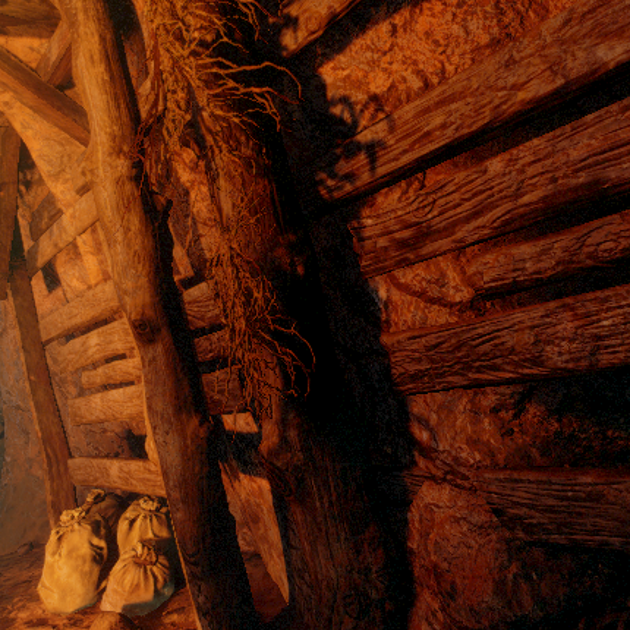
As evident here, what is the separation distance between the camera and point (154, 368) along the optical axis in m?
2.65

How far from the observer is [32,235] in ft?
14.3

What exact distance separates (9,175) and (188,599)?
3640mm

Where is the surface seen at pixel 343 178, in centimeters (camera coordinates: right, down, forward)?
(12, -57, 188)

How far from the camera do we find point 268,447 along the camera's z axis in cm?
186

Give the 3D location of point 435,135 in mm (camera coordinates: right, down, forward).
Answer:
(420, -630, 1581)

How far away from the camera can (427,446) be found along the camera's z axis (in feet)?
6.16

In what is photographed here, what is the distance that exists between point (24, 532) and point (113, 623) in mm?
3167

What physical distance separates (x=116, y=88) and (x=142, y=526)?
340cm

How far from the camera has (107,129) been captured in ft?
8.64

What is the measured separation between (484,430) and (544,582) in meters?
0.50

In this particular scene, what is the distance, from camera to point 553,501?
158cm

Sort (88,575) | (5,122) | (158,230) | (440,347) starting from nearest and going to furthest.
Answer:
(440,347) < (158,230) < (5,122) < (88,575)

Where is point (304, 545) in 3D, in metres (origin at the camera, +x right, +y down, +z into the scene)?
(-0.04, 0.88, 1.92)

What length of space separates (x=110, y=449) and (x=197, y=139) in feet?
14.2

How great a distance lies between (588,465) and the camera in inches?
66.1

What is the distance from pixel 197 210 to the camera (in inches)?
116

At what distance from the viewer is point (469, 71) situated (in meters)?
1.46

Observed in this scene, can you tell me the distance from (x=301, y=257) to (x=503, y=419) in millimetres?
937

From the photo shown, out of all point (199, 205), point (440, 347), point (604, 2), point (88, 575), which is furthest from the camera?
point (88, 575)

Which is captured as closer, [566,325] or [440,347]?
[566,325]

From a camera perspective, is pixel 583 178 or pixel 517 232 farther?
pixel 517 232

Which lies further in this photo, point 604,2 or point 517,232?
point 517,232
